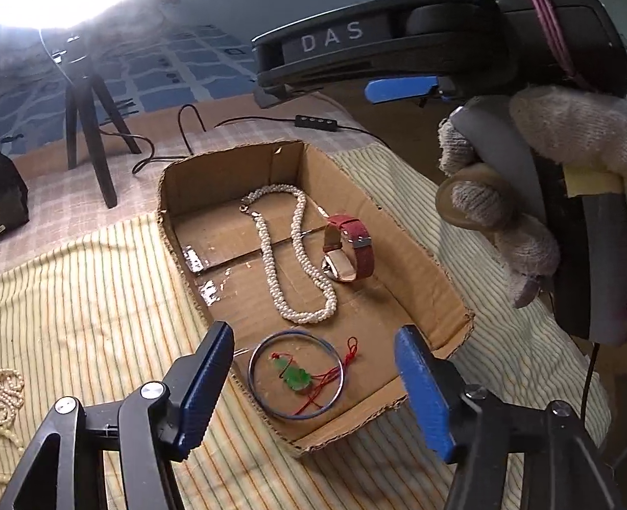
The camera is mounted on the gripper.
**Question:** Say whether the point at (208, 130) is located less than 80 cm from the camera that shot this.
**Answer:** yes

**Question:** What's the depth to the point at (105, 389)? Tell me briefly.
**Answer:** 18.8 cm from the camera.

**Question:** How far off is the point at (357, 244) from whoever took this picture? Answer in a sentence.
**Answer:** I'd estimate 25.4 cm.

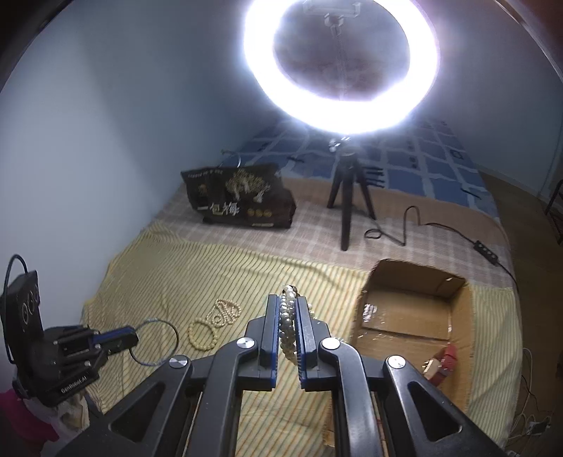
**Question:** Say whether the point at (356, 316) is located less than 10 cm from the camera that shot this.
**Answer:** no

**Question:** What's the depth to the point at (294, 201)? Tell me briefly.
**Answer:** 47.5 cm from the camera.

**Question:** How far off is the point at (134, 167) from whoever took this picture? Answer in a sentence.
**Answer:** I'd estimate 48.4 cm.

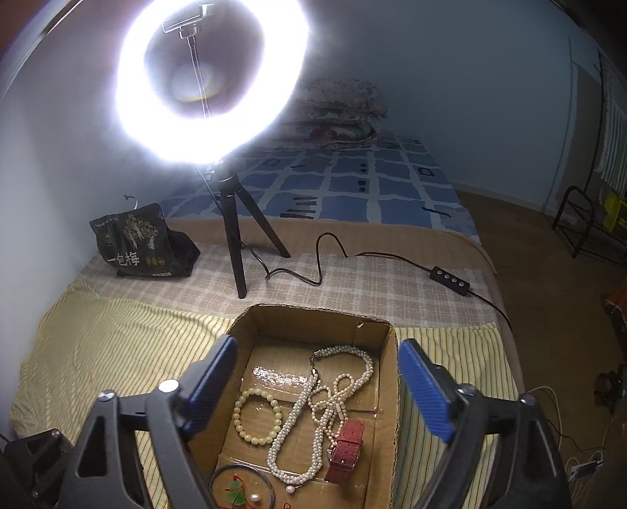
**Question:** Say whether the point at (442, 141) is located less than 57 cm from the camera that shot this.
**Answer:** no

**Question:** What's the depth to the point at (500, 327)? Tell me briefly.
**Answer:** 28.3 cm from the camera.

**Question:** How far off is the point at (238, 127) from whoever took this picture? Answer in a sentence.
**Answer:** I'd estimate 23.4 cm.

